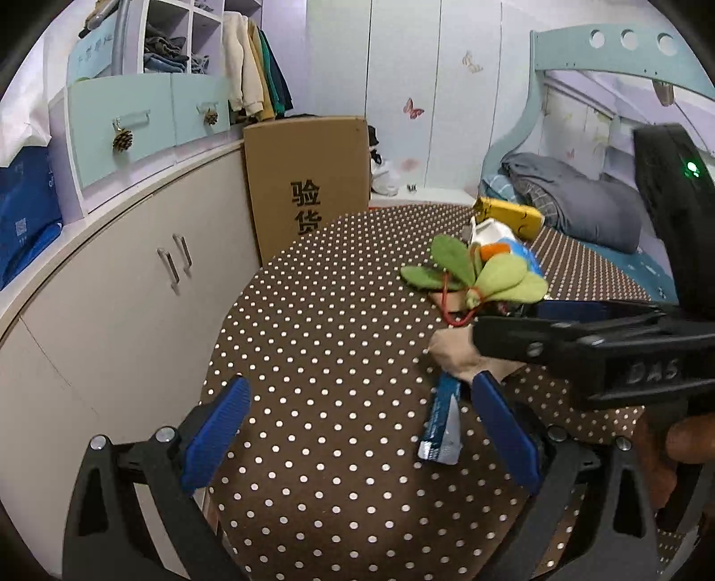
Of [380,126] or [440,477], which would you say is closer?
[440,477]

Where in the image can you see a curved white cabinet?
[112,287]

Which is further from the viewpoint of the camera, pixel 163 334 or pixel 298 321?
pixel 163 334

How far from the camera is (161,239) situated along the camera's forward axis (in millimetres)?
477

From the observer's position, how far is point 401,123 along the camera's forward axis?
136.2 centimetres

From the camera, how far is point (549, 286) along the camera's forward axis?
260 mm

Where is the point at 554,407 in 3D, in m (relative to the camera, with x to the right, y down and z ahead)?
(0.137, 0.077, 0.146)

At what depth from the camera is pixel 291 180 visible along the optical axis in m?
0.905

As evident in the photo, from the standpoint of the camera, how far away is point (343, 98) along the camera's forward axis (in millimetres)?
1256

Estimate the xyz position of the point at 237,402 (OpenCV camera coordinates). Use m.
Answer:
(-0.049, 0.042, 0.097)

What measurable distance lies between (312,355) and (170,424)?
55.8 cm

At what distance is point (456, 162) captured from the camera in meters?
1.503

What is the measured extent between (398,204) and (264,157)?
30.64 inches

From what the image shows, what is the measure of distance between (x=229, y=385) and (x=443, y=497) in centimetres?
11.9

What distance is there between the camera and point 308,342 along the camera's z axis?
0.197m

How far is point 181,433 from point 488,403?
0.110m

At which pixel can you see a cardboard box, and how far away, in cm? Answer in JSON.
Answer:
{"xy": [307, 178], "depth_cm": 90.7}

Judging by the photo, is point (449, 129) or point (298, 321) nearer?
point (298, 321)

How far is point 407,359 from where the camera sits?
0.186 meters
